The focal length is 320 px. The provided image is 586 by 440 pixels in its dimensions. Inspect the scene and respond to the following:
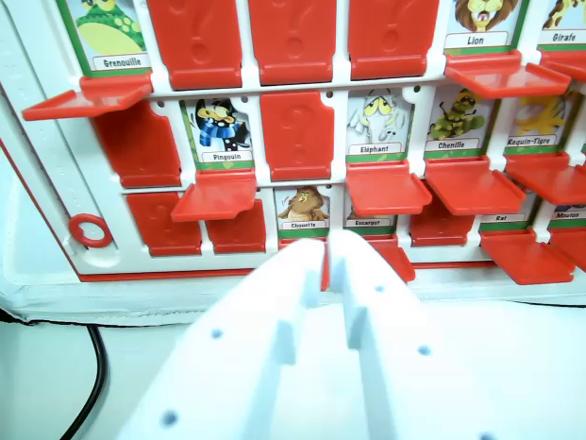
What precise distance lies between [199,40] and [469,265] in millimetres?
159

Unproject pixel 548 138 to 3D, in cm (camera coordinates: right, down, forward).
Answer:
(10.6, -3.4, 13.4)

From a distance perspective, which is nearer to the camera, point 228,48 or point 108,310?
point 228,48

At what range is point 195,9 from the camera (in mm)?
102

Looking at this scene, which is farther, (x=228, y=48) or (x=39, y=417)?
(x=39, y=417)

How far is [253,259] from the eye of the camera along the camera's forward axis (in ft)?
0.544

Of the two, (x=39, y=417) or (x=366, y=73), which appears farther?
(x=39, y=417)

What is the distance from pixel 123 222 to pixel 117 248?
0.021 metres

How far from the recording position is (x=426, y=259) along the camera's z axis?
0.164 m

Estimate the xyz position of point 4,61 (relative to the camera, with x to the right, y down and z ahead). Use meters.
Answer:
(-0.102, -0.056, 0.112)

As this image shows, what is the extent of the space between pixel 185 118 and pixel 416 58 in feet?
0.290

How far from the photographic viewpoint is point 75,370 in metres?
0.187

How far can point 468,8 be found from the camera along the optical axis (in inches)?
4.22

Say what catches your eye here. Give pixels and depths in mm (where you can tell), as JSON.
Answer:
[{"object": "Chouette card", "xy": [303, 211], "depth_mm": 157}, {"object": "Escargot card", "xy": [368, 220]}, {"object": "black cable", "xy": [100, 374]}, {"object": "red ring", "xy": [90, 229]}, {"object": "white game board", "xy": [26, 154], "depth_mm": 134}]

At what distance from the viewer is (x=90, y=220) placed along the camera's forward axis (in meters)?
0.152

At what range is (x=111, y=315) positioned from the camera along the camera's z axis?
0.184m

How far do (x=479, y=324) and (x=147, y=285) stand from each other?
182 mm

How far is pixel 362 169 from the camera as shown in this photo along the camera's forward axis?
0.136 meters
